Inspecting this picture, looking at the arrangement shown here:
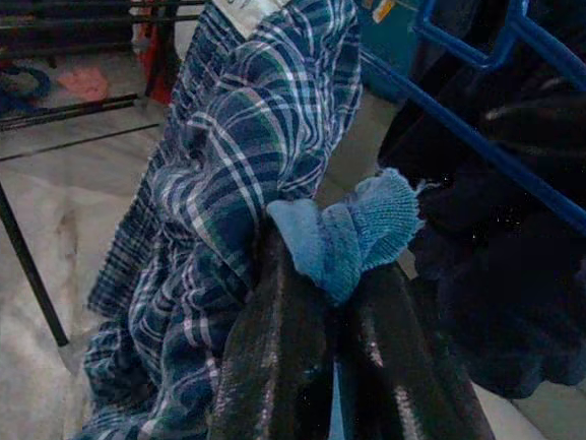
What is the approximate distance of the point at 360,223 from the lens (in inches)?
2.83

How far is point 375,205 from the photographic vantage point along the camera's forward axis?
0.07 metres

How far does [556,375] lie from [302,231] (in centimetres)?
39.0

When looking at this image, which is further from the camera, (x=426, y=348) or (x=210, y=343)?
(x=210, y=343)

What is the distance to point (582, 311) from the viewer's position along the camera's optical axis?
309 millimetres

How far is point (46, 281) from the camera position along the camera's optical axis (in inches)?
33.99

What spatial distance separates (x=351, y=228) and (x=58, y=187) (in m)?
1.14

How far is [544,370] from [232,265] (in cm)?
38.5

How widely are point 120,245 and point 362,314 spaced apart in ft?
0.72

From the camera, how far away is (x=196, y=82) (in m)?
0.17

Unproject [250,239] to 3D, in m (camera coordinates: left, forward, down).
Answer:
(0.009, 0.086, 0.004)

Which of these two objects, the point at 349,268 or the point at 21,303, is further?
the point at 21,303

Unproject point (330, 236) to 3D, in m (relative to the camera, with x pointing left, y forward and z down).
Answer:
(-0.006, 0.070, 0.003)

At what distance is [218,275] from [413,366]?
47 millimetres

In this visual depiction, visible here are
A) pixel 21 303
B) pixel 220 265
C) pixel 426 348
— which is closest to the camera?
pixel 426 348

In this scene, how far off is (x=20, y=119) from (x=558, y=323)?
1.34m

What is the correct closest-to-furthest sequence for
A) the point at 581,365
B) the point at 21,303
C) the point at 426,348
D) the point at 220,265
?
the point at 426,348 < the point at 220,265 < the point at 581,365 < the point at 21,303

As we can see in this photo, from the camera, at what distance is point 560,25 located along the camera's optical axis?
0.32 metres

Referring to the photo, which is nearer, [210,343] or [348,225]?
[348,225]

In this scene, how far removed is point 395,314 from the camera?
0.209ft

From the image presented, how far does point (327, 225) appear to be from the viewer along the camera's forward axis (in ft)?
0.24

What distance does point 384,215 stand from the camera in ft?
0.24

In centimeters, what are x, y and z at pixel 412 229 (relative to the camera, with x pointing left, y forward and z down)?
(-2.1, 7.3, 0.2)
